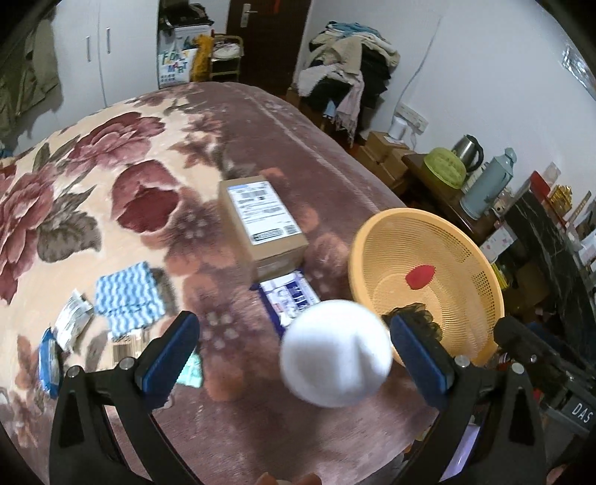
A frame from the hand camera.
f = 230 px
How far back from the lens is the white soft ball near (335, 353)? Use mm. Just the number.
175

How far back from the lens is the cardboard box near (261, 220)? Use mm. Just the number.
336

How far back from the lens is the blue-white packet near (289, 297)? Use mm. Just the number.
330

